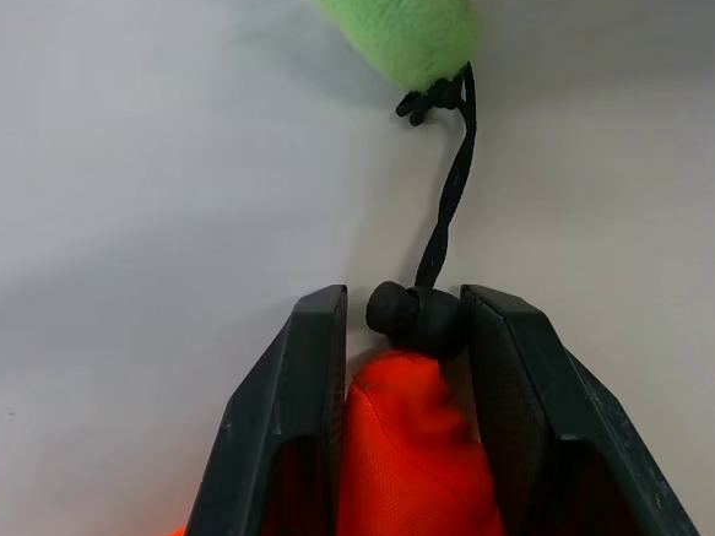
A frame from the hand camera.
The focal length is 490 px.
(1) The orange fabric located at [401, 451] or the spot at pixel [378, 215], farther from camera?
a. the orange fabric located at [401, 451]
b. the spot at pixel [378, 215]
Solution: b. the spot at pixel [378, 215]
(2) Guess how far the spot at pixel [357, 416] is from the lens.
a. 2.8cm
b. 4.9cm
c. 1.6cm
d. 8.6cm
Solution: d. 8.6cm
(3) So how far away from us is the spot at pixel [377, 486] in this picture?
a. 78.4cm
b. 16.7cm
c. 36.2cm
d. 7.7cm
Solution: d. 7.7cm
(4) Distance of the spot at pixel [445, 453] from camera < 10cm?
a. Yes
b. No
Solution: a. Yes
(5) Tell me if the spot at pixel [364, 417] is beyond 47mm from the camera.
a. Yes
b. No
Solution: a. Yes
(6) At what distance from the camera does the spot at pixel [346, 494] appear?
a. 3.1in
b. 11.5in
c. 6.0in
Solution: a. 3.1in
